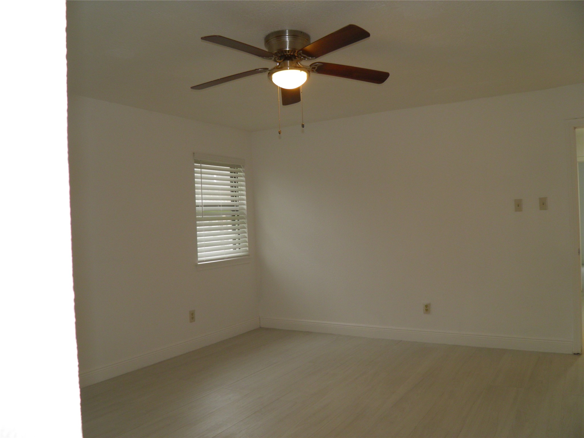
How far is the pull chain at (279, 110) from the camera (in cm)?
293.0
